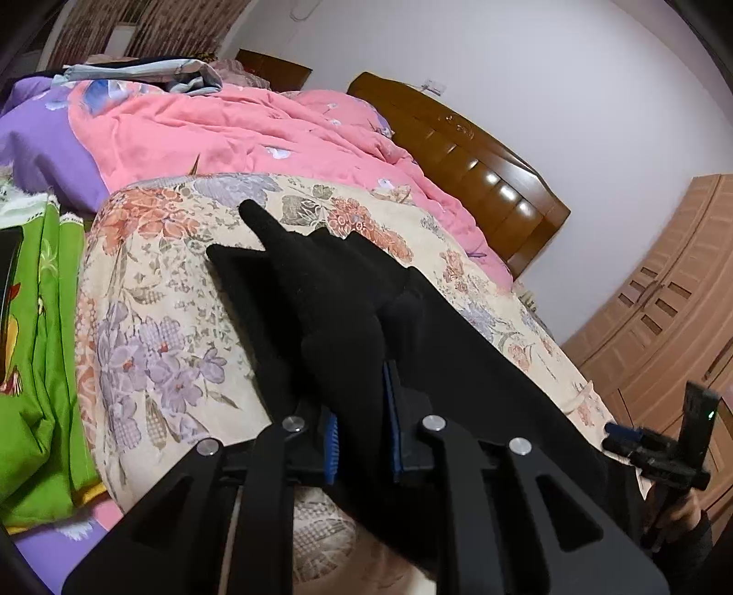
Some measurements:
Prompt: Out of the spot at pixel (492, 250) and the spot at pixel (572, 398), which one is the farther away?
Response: The spot at pixel (492, 250)

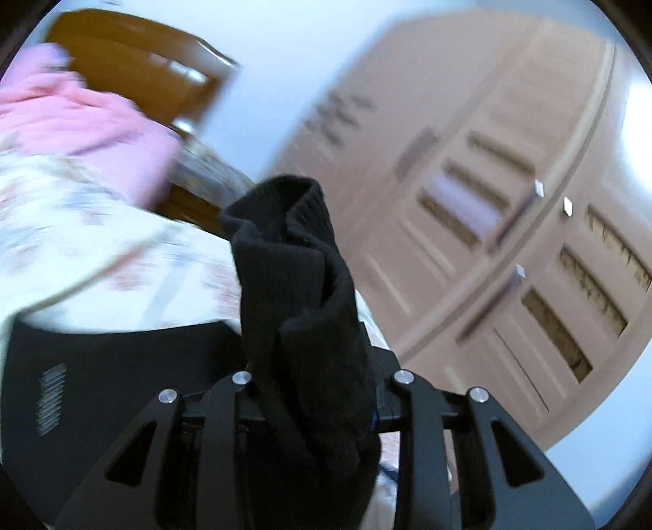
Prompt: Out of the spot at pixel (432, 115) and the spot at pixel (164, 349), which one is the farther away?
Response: The spot at pixel (432, 115)

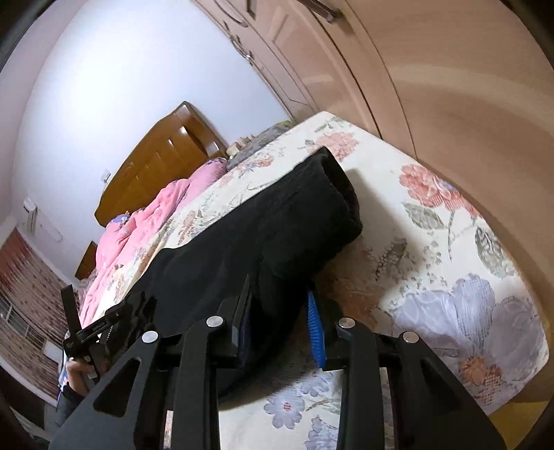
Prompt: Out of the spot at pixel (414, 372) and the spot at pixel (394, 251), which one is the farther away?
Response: The spot at pixel (394, 251)

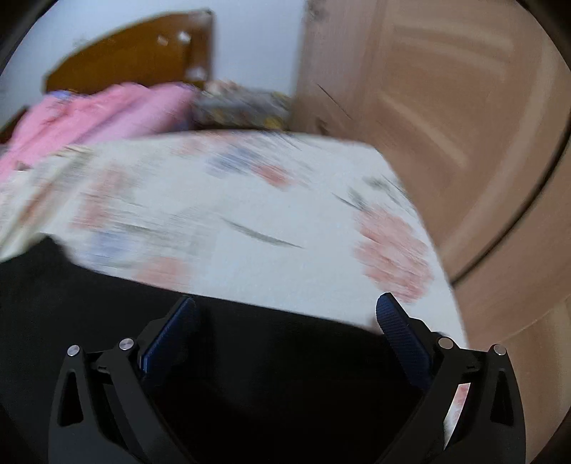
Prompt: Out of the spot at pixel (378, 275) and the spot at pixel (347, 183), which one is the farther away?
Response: The spot at pixel (347, 183)

